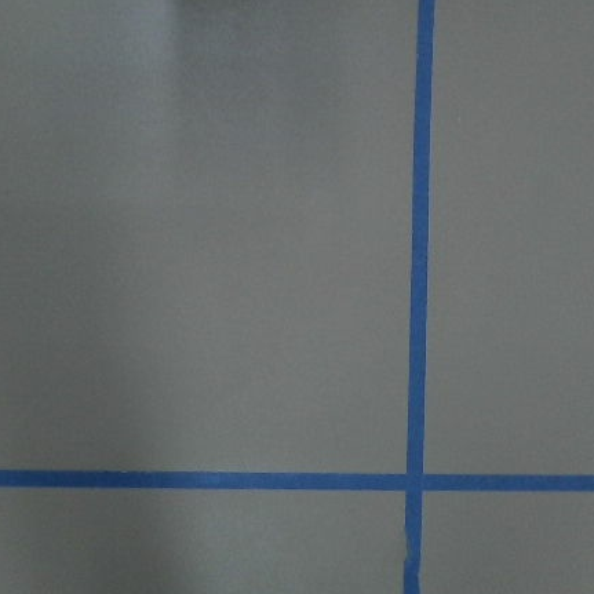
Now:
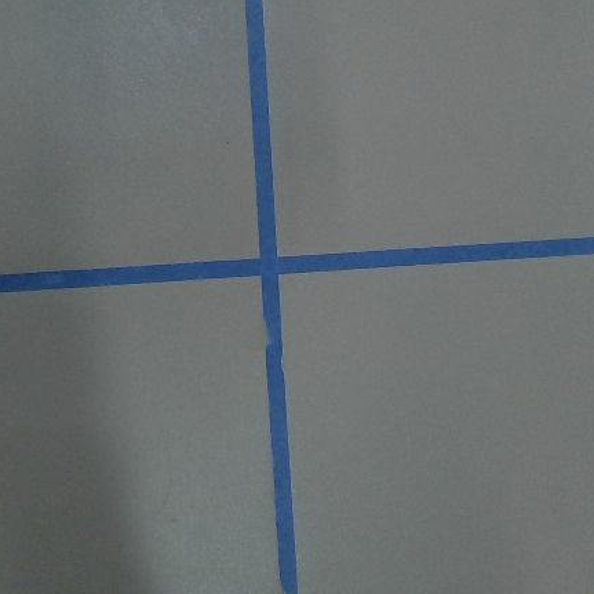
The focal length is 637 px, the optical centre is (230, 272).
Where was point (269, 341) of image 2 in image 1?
[408, 554]
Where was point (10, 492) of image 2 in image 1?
out of view
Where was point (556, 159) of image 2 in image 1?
out of view
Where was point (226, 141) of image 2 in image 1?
[384, 359]
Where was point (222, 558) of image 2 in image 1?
out of view
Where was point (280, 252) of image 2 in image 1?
[426, 470]
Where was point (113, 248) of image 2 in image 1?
[269, 454]
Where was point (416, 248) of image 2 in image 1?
[555, 475]
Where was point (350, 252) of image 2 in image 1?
[492, 475]
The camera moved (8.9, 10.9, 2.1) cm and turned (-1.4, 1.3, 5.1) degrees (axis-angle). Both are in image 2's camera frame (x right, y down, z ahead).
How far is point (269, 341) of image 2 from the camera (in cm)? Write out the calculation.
Match in image 1: (408, 554)
Lens distortion: small
With the camera's turn undone = (408, 554) rotated by (1.4, -1.3, -5.1) degrees = (414, 518)
Parallax in y = 518 − 341 = 177 px
Pixels from centre = 518 − 272 = 246 px
Depth = (focal length × move down − pixels from centre × move ahead) / parallax = (637 × 10.9 − 246 × 2.1) / 177 = (6943.3 − 516.6) / 177 = 6426.7 / 177 = 36.3 cm
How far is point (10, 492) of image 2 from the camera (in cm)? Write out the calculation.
Match in image 1: out of view, so can't triangulate
Depth by eye ≈ 35.3 cm
